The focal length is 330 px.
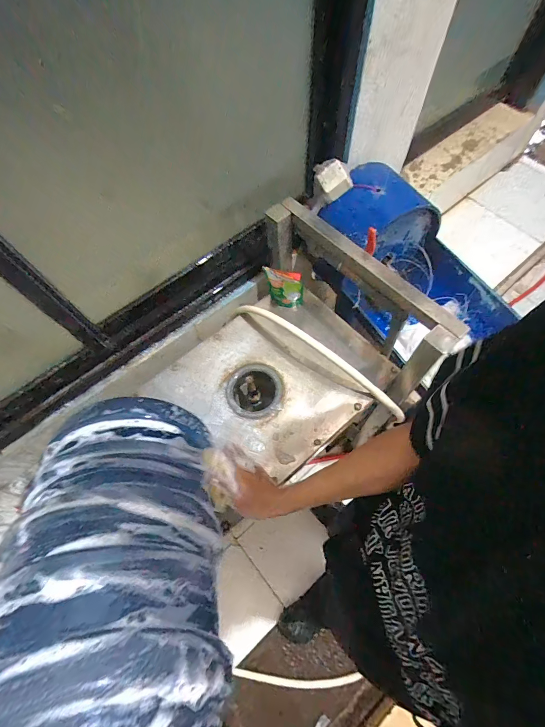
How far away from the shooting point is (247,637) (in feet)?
3.691

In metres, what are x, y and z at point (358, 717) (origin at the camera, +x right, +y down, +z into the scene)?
(0.271, 1.115, 1.030)

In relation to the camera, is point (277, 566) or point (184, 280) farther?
point (277, 566)

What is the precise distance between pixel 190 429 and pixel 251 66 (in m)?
0.790

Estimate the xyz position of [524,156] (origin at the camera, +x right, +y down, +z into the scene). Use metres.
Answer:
(1.285, -1.056, 1.669)

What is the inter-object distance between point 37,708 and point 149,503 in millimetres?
164

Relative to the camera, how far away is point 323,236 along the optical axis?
25.09 inches

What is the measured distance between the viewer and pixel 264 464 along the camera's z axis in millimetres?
655

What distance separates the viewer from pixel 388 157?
4.032 ft

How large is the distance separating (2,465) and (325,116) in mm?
1145

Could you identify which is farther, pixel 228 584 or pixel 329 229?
pixel 228 584

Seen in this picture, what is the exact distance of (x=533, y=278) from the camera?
171.0 cm

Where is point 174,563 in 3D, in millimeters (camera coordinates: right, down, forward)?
(-101, 207, 338)

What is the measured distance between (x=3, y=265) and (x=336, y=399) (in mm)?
626

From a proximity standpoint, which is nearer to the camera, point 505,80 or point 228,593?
point 228,593

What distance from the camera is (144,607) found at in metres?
0.298

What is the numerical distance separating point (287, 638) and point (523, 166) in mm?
2349

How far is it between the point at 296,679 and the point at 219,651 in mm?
1085

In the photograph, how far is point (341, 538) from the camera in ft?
4.012

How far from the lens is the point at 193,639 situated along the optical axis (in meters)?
0.301

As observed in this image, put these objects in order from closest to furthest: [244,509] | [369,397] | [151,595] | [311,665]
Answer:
[151,595], [244,509], [369,397], [311,665]

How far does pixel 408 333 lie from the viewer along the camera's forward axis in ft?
2.842

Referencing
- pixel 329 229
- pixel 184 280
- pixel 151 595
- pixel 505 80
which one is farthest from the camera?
pixel 505 80
